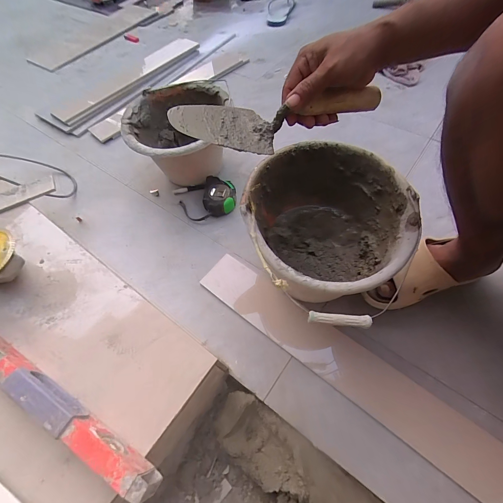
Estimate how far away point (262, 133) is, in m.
0.344
